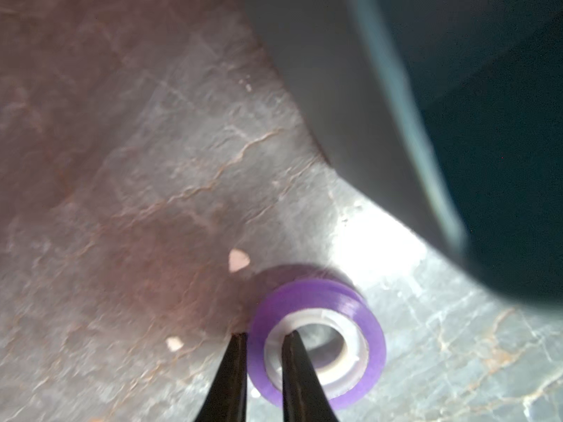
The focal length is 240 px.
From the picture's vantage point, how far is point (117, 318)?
0.322 feet

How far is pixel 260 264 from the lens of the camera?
0.306 ft

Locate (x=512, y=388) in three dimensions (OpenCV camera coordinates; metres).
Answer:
(0.101, 0.073, 0.112)

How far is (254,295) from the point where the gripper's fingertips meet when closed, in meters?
0.018

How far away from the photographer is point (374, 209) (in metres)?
0.088

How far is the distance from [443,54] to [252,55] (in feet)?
0.190

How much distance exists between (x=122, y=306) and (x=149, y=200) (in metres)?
0.047

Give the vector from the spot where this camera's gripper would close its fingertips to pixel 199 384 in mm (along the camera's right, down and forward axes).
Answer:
(-32, 26, 13)

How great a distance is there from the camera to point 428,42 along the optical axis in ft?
0.240

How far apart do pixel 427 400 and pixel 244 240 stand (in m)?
0.109

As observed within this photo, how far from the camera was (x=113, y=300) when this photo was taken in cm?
9.6

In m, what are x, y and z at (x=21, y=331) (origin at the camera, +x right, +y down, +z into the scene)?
(-0.118, 0.051, 0.099)

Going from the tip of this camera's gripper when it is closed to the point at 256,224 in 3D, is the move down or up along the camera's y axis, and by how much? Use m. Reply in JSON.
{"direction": "up", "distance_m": 0.045}

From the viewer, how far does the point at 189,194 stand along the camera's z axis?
0.279 ft

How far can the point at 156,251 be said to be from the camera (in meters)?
0.090

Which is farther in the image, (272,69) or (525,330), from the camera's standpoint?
(525,330)

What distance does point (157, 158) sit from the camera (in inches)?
3.21

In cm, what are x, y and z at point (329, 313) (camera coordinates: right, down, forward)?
(1.7, 3.4, 8.7)

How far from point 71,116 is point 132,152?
0.076 feet

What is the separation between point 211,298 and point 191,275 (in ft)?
0.040

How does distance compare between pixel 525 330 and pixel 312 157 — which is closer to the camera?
pixel 312 157

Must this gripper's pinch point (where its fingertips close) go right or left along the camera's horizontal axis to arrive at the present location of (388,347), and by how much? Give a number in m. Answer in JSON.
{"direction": "right", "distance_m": 0.052}

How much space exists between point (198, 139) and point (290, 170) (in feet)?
0.110

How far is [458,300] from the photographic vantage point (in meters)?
0.100
